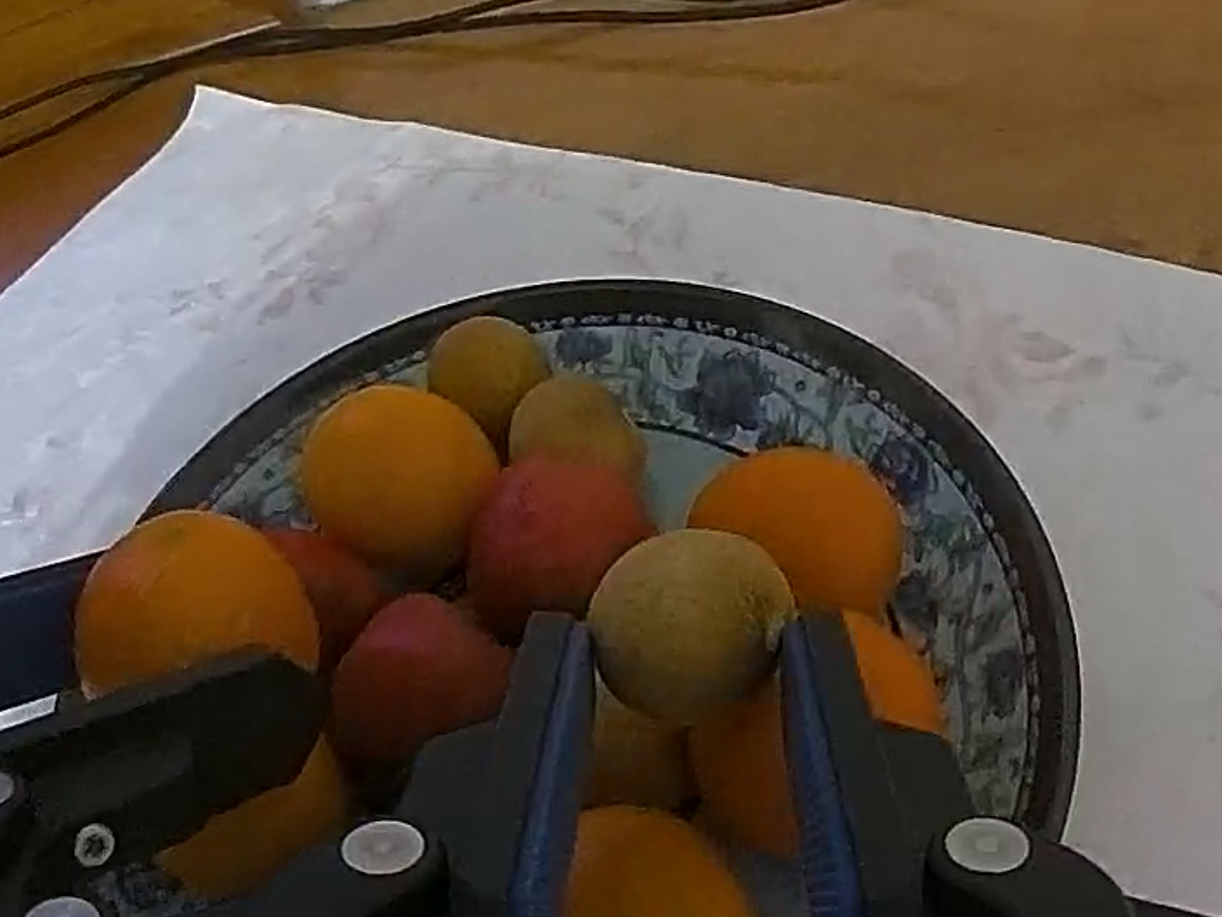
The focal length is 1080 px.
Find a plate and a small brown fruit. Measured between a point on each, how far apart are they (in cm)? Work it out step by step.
Plate: at (714, 374), depth ≈ 21.2 cm
Small brown fruit: at (686, 617), depth ≈ 11.9 cm
Gap across the image ≈ 2.7 cm
Depth gap = 21.2 - 11.9 = 9.3 cm
Distance = √(gap across the image² + depth gap²) = √(2.7² + 9.3²) = 9.7 cm
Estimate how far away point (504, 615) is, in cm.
16.1
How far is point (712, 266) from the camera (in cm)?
25.8
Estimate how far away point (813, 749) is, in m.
0.10
